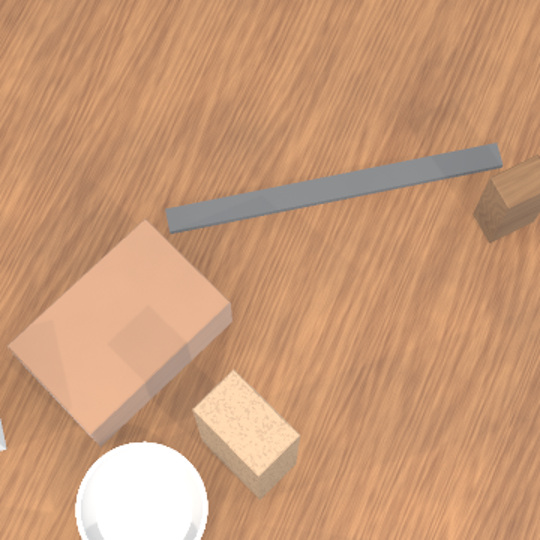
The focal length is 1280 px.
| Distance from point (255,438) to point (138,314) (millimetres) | 123 |
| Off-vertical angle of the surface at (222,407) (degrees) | 90 |
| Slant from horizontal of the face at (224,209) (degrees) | 0 |
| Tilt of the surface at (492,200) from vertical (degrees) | 0 |
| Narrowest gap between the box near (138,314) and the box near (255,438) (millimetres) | 40 |
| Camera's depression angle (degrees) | 74 |
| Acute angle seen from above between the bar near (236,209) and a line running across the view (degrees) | 12 |
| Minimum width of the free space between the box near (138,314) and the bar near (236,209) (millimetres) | 12 |
